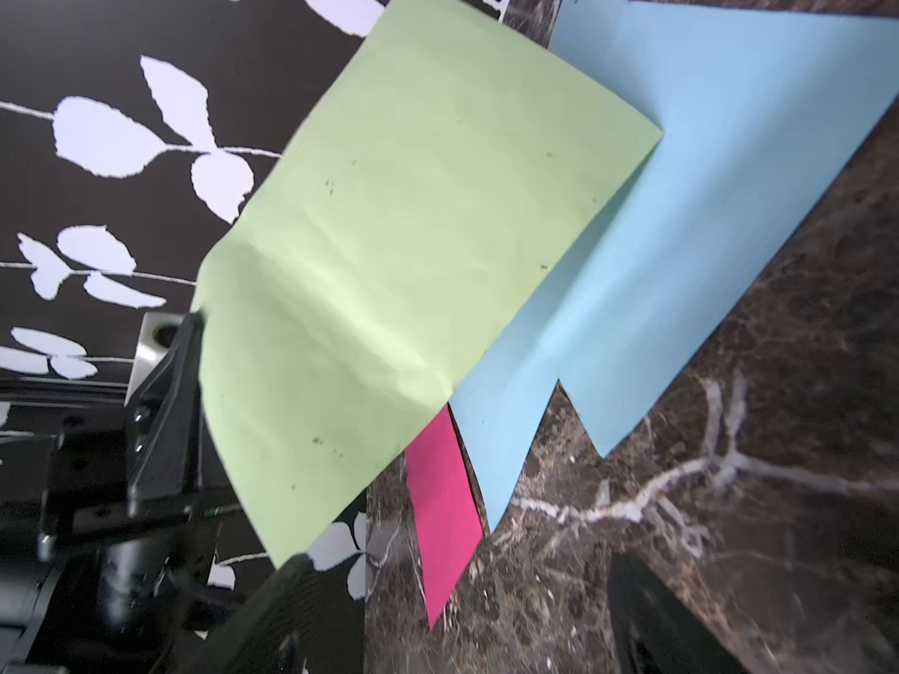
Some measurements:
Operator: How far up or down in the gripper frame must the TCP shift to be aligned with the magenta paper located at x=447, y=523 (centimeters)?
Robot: Shift 19.8 centimeters down.
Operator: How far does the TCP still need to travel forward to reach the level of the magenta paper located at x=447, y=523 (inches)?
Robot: About 6.8 inches.
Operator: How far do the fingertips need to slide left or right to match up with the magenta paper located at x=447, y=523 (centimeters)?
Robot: Probably 1.6 centimeters to the left.
